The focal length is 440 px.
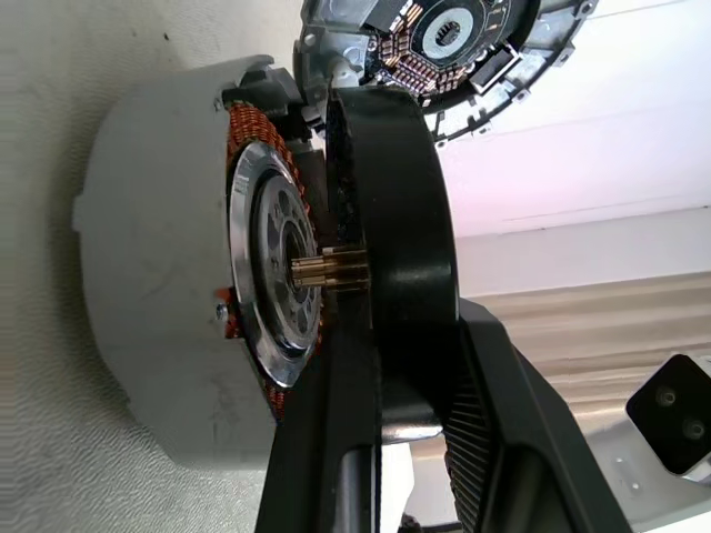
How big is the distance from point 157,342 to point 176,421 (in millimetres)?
18

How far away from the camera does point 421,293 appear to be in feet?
0.23

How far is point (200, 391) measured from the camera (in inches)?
3.04

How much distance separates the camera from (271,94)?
11.6 cm

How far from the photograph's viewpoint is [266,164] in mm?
98

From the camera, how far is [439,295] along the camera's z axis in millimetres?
72

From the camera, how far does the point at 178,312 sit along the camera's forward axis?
7.2 centimetres

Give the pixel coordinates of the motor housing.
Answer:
[157,278]

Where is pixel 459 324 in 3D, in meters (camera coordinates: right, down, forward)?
(0.018, 0.009, 0.073)

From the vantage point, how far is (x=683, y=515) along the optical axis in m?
0.16

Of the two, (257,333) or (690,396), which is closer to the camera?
(257,333)

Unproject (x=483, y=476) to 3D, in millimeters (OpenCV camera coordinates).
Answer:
(19, 30, 62)

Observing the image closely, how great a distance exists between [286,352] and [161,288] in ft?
0.10

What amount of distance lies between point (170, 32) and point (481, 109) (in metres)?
0.10

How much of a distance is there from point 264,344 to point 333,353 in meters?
0.02

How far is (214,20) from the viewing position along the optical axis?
14.4 centimetres

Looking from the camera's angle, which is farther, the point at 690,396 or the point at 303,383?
the point at 690,396

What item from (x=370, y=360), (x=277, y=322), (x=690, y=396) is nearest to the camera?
(x=370, y=360)
